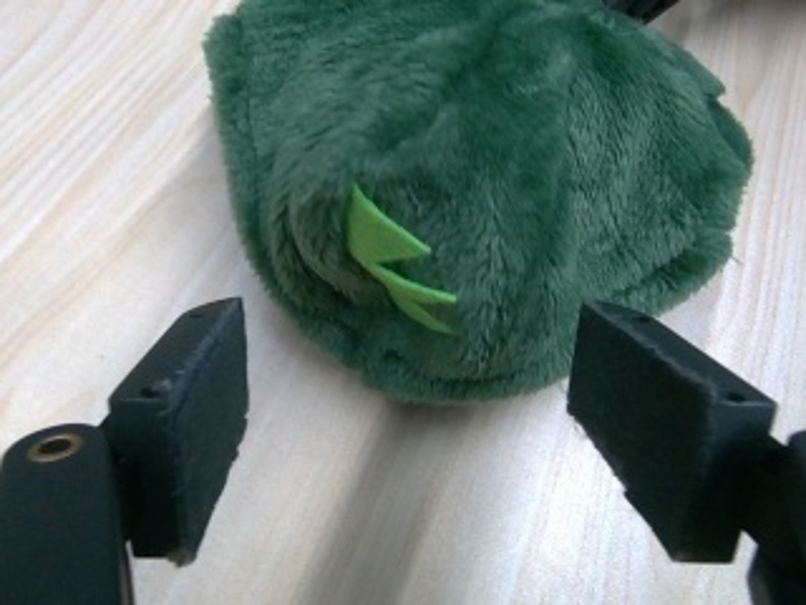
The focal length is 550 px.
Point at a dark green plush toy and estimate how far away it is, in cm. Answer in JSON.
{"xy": [487, 147], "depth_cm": 11.2}
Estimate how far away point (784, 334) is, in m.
0.177
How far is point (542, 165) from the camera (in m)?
0.114
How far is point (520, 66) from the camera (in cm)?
11.9
